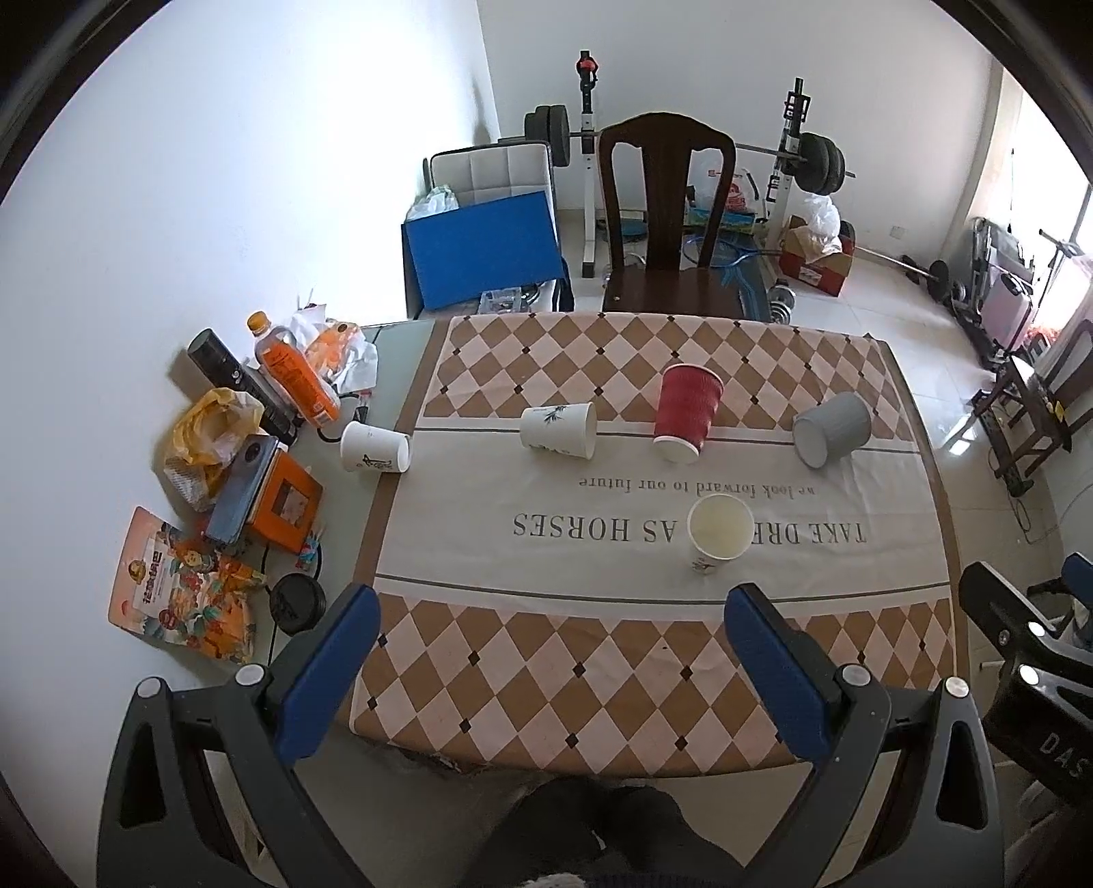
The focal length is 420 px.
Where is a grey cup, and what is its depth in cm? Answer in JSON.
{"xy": [831, 427], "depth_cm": 46.5}
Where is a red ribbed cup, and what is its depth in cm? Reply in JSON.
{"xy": [686, 412], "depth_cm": 51.1}
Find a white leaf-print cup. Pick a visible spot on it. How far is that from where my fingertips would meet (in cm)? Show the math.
Where the fingertips would meet: at (550, 571), depth ≈ 13.1 cm
White leaf-print cup: at (559, 427), depth ≈ 52.3 cm
Ahead = object depth − fingertip depth = 52.3 − 13.1 = 39.2 cm
Right of the fingertips ≈ 1.1 cm
Down from the fingertips ≈ -7.8 cm
Total distance = √(ahead² + right² + down²) = √(39.2² + 1.1² + (-7.8)²) = 40.0 cm
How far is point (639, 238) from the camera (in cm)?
207.4
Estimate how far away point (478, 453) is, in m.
0.587
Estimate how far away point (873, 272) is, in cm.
193.9
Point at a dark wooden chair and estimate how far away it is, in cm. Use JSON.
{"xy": [667, 225], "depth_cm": 115.6}
